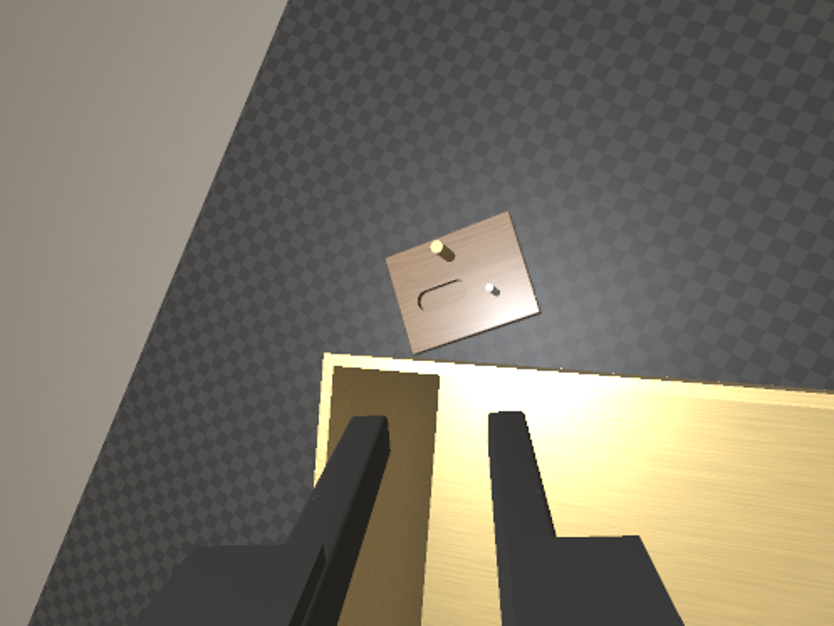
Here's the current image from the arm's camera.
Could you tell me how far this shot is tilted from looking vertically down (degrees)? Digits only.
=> 21
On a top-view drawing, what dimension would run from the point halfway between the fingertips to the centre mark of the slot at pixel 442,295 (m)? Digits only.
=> 0.081
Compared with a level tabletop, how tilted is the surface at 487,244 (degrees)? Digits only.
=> 0
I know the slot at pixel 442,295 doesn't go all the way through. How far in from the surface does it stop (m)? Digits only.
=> 0.006
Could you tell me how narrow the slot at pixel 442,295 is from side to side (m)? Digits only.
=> 0.014
